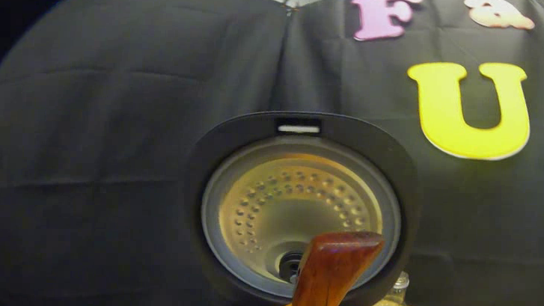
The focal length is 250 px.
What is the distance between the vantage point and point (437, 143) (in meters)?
0.50

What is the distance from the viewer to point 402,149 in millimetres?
168

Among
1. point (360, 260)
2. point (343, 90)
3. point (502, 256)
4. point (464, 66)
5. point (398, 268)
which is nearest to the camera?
point (360, 260)

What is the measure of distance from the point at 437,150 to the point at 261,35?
31.68 inches

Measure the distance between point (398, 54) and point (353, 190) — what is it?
634mm

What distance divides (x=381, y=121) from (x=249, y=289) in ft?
1.89

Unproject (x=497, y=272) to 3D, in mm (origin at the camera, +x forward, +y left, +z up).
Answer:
(320, -553, -301)

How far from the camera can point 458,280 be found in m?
0.39

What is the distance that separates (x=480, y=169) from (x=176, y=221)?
0.95m

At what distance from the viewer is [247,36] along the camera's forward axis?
2.931 ft

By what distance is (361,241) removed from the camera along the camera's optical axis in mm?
80

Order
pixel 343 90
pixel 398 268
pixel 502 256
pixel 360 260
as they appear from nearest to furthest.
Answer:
pixel 360 260 < pixel 398 268 < pixel 502 256 < pixel 343 90

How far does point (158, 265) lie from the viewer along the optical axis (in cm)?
69.1

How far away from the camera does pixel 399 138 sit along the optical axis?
1.861ft

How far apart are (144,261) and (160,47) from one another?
2.834ft

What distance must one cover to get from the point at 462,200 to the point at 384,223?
0.42 metres

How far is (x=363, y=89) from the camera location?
2.158 feet

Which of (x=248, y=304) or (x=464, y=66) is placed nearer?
(x=248, y=304)

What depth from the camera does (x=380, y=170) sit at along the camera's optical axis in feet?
0.59

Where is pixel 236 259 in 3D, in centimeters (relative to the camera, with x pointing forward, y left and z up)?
(22.4, 4.0, -12.1)

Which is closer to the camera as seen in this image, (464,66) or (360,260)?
(360,260)

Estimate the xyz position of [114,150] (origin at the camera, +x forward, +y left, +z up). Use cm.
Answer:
(67.9, 52.8, 4.6)

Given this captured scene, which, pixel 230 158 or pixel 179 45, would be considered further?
pixel 179 45
